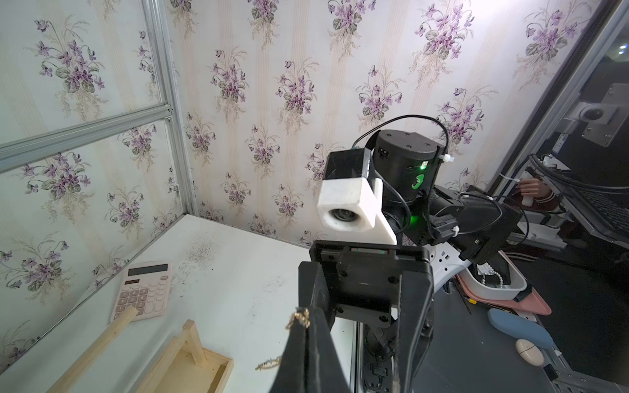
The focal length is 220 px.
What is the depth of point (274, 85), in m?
0.653
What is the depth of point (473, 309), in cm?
70.8
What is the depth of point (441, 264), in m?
0.413
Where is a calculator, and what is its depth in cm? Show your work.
Location: (145, 285)
Edge pixels: (140, 263), (140, 319)
Size in pixels = 319 − 263 = 56 px
True size ≈ 14.9 cm
Depth = focal length × true size ÷ size in pixels = 220 × 14.9 ÷ 56 = 58.5 cm
